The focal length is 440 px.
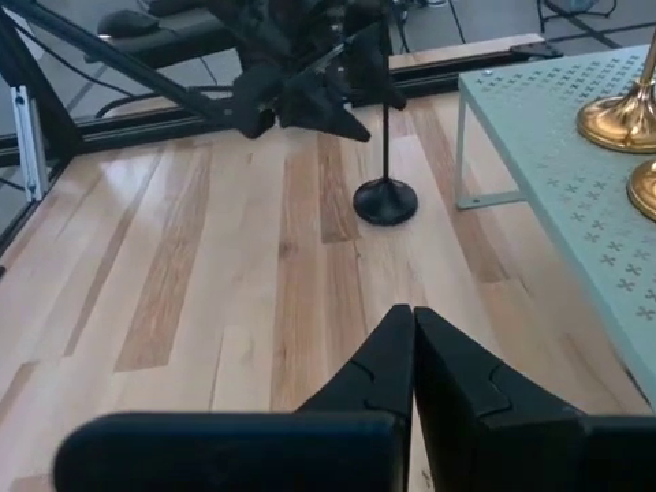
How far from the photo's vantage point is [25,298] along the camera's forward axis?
0.467 m

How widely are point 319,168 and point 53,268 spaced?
0.306 m

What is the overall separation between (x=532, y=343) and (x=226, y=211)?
1.150 feet

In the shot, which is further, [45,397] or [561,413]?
[45,397]

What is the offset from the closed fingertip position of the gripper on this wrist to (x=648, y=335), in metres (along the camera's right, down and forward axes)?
(0.104, 0.016, 0.053)

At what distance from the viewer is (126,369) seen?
37.7 cm

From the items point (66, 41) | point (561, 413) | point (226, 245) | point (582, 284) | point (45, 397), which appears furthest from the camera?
point (66, 41)

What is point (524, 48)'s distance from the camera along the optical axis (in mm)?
654

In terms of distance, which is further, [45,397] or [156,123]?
[156,123]

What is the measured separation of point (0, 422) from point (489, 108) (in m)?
0.438

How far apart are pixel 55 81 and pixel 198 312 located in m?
0.453

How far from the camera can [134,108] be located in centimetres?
75.9

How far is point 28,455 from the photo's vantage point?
1.106 ft

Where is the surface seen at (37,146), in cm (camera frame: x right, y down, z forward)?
(-38.3, -13.1, 62.5)

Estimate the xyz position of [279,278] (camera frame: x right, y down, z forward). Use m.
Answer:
(-0.044, 0.030, 0.420)

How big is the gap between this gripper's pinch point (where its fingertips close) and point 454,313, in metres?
0.261

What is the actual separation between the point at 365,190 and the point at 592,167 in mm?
260

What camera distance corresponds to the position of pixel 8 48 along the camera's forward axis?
0.591 m

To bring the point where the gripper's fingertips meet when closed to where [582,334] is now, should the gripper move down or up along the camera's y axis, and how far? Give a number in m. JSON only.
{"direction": "down", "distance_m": 0.047}

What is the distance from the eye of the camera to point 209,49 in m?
0.885

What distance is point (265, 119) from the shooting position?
386 mm

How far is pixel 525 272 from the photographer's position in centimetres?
36.9

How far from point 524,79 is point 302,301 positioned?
258 mm

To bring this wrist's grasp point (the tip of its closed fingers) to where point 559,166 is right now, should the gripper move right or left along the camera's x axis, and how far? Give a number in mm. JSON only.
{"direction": "right", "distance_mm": 115}

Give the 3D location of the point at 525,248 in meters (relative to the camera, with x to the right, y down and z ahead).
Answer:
(0.180, 0.002, 0.388)

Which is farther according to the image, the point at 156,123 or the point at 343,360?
the point at 156,123

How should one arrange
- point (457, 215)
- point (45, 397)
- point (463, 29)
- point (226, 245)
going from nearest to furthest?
point (45, 397), point (457, 215), point (226, 245), point (463, 29)
